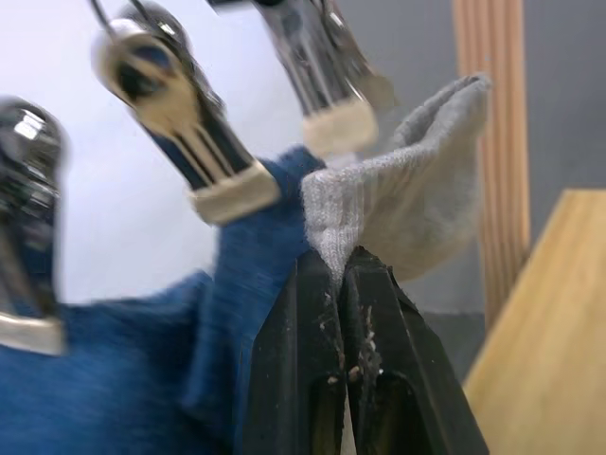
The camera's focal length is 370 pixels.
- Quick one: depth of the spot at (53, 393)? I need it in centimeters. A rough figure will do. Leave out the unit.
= 8
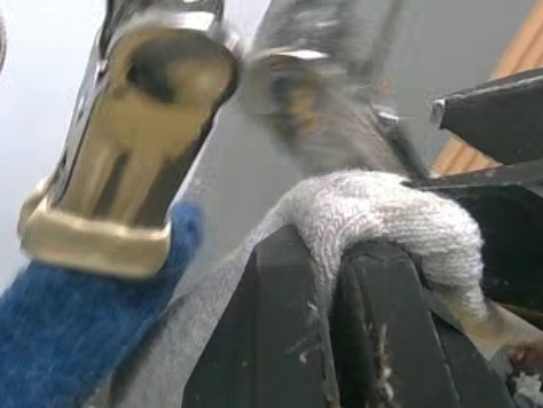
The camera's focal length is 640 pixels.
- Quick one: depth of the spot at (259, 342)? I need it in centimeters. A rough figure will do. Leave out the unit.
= 7
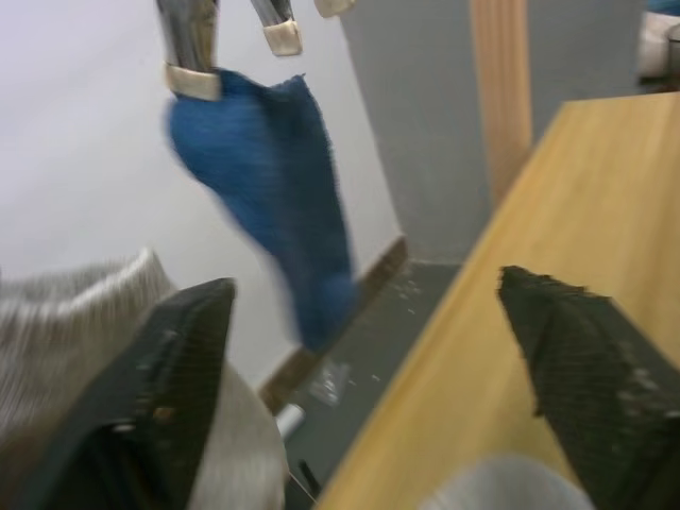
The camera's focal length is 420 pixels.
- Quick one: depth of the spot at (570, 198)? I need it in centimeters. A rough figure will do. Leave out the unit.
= 33
